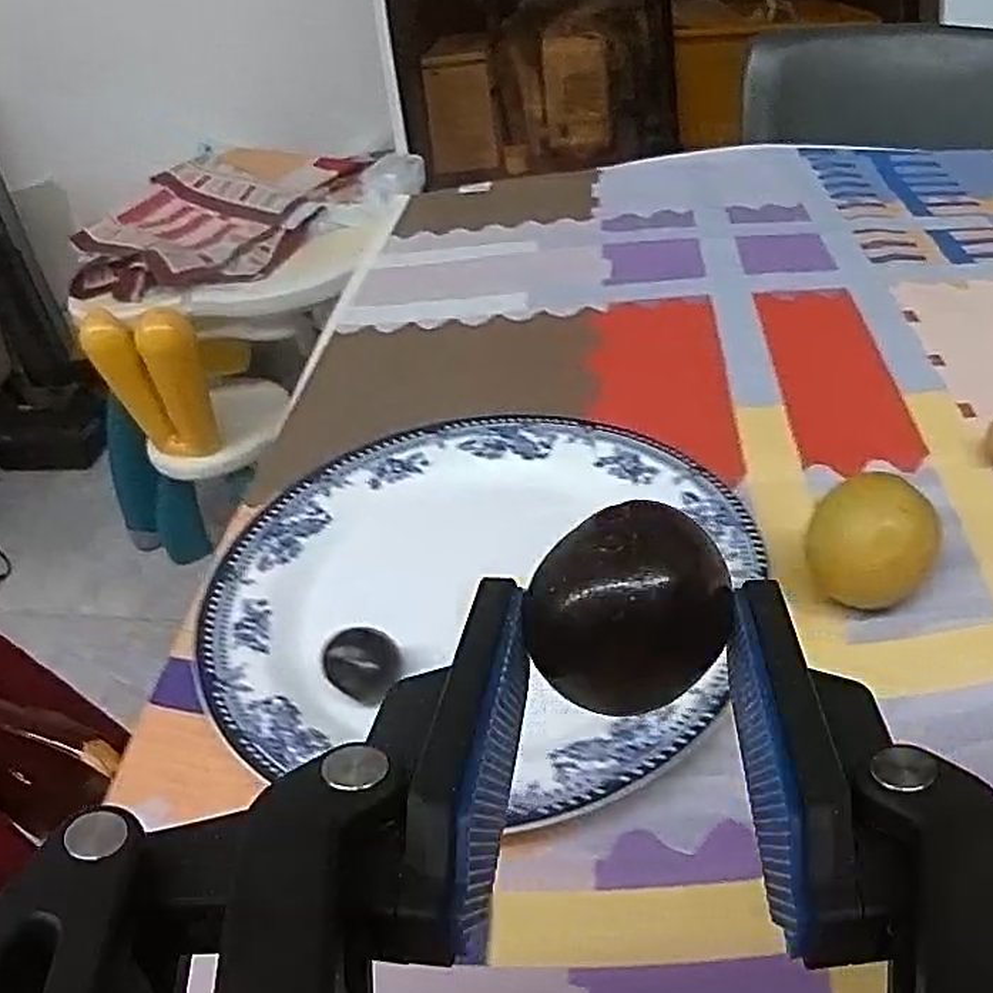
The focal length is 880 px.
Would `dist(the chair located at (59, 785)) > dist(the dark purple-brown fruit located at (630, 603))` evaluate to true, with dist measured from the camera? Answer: Yes.
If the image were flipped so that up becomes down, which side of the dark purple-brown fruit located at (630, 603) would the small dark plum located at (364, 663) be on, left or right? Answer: Left.
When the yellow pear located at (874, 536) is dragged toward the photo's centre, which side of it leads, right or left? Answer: Left.
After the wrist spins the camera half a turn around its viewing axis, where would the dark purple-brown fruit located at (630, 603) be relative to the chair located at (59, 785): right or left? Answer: Left.
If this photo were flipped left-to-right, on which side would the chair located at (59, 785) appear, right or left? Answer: Right.
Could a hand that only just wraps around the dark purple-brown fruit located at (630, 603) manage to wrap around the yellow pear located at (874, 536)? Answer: No.
